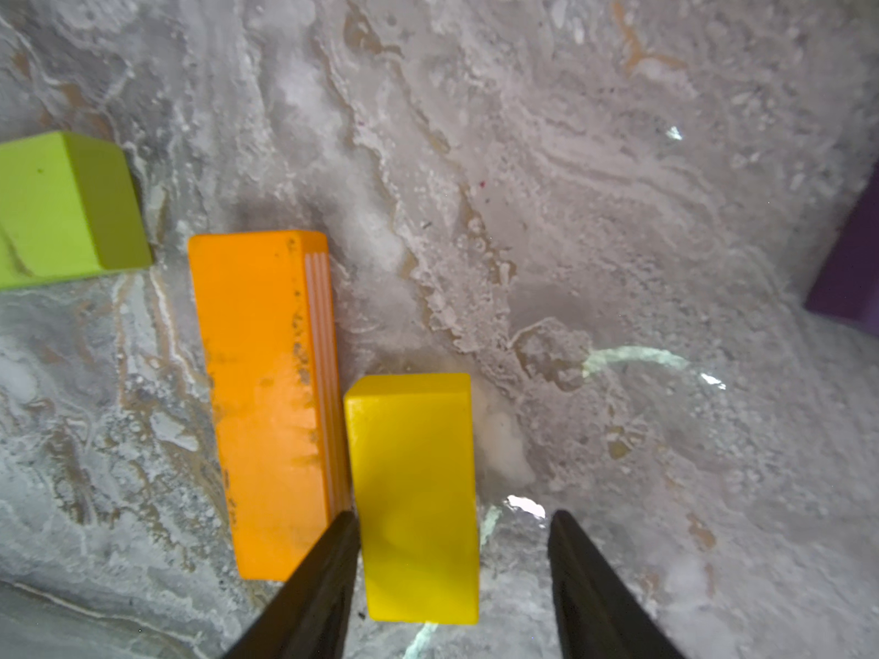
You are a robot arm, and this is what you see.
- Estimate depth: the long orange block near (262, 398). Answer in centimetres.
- ~9.1 centimetres
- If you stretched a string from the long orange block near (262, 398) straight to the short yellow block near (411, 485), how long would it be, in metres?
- ~0.041 metres
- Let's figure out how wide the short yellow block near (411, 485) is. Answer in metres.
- ~0.030 metres
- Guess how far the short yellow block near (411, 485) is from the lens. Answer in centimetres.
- ~9.1 centimetres
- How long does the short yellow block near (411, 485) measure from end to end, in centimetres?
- ~6.3 centimetres
